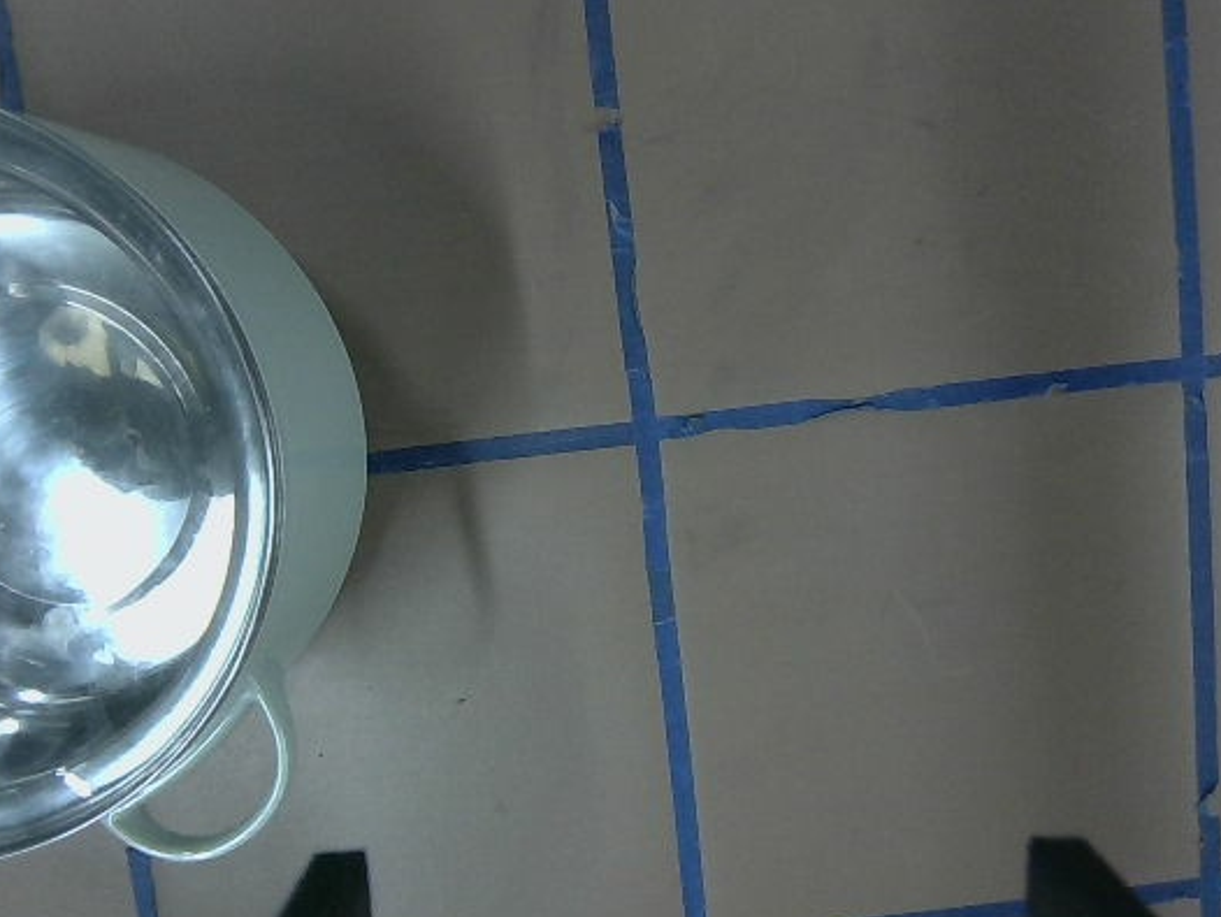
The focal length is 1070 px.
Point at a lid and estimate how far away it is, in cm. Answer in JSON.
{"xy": [73, 465], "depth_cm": 41.3}
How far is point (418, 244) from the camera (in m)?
0.447
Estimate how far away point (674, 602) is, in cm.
46.9
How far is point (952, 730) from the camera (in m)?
0.479
